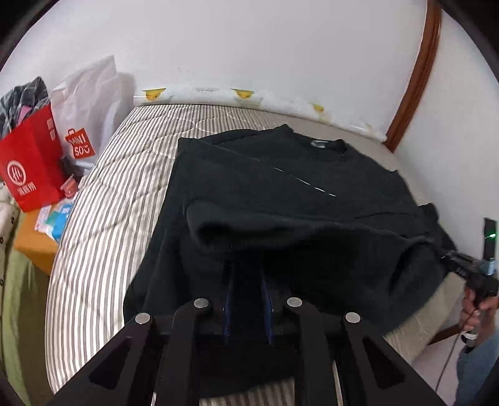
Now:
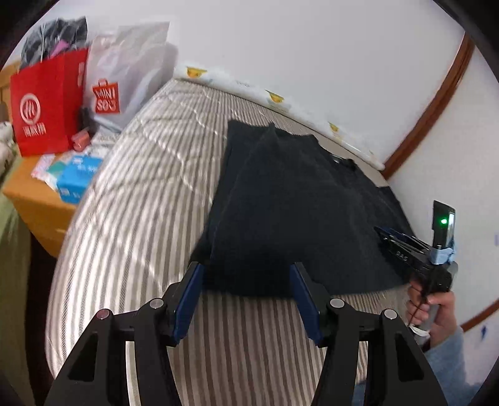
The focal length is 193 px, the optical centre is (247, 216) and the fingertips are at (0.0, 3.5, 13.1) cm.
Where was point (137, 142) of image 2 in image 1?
[92, 192]
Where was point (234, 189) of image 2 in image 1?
[169, 222]
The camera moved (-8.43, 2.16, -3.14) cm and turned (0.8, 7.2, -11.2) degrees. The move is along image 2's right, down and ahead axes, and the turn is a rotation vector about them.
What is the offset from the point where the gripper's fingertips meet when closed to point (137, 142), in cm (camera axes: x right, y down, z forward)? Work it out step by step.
Match in image 1: (92, 192)
Lens distortion: too large to triangulate
Depth ≈ 20.3 cm
Right of the camera ≈ -14.0 cm
Down from the camera ≈ -9.5 cm
From the fingertips = (right, down, depth) - fingertips = (-14.0, -9.5, 20.3) - (0.0, 3.5, 13.1) = (-14.0, -13.0, 7.2) cm
Would the fingertips close on that exact spot? no
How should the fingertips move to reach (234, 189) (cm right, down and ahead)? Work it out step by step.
Match in image 1: (169, 222)
Lens distortion: small
Without the rotation = (169, 222) rotated by (-0.8, -7.2, 11.2) degrees = (139, 206)
Shift in x = 139 - 234 = -95 px
Pixels from centre = 139 - 247 = -108 px
Depth = (focal length × move right - pixels from centre × move ahead) / shift = (193 × (-8.43) - (-108) × (-3.14)) / (-95) = (-1626.99 - 339.12) / (-95) = -1966.11 / (-95) = 20.7 cm
Right of the camera = (x - centre x) × depth / focal length = (234 - 247) × 20.7 / 193 = -1.4 cm
Down from the camera = (y - centre y) × depth / focal length = (189 - 216) × 20.7 / 193 = -2.9 cm
From the fingertips = (right, down, depth) - fingertips = (-1.4, -2.9, 20.7) - (0.0, 3.5, 13.1) = (-1.4, -6.4, 7.6) cm
Would the fingertips close on that exact spot? no
